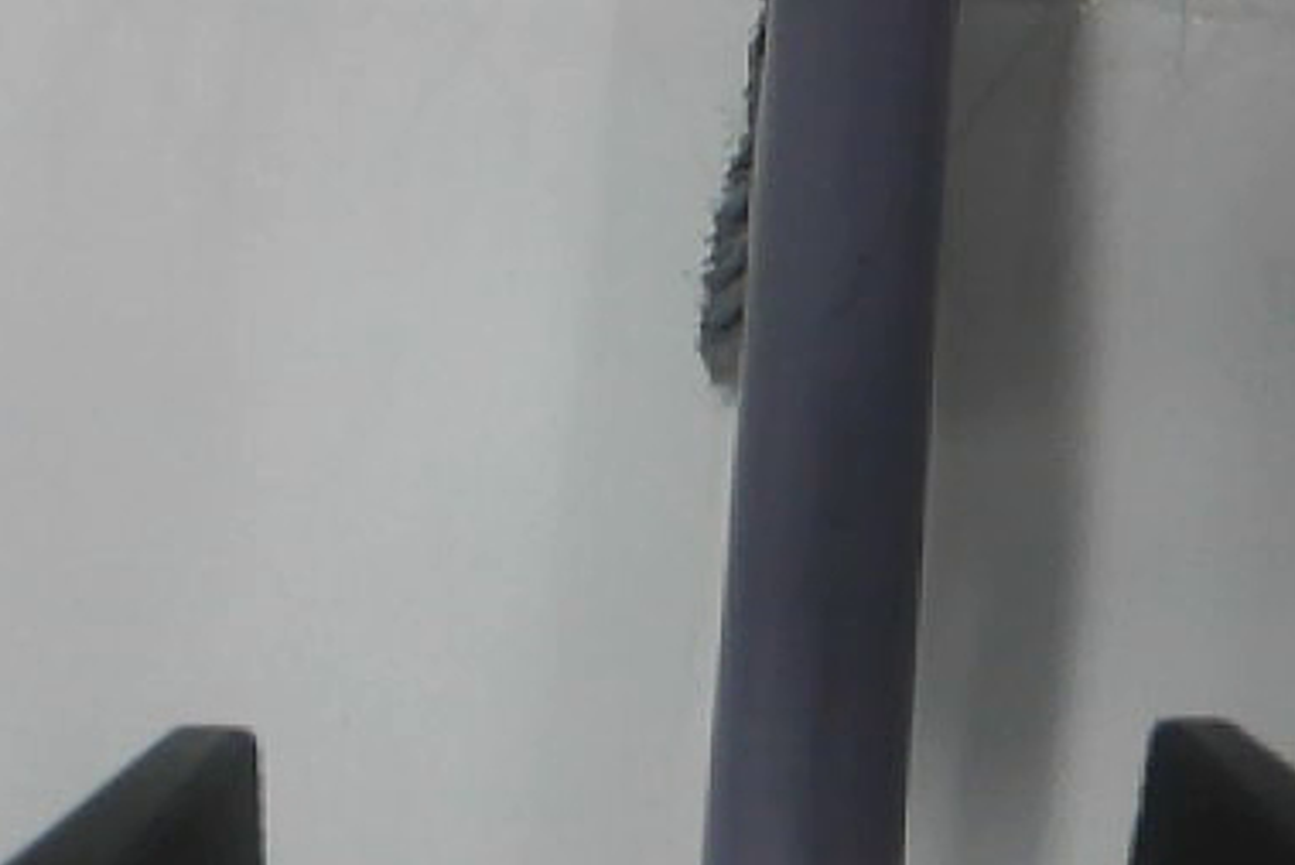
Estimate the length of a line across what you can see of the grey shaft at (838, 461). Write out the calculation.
Actual size ≈ 2.4 cm
Endpoints: (741, 455), (925, 468)
Apparent size = √((925 - 741)² + (468 - 455)²) = 184 px
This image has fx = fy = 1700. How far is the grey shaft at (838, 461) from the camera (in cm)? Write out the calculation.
Distance = focal length · actual size / apparent size = 1700 · 2.4 / 184 = 22.2 cm
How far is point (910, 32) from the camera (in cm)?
22.1
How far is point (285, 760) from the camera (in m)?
0.36
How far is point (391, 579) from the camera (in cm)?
36.2
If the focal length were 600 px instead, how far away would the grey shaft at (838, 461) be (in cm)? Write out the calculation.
Distance = focal length · actual size / apparent size = 600 · 2.4 / 184 = 7.8 cm
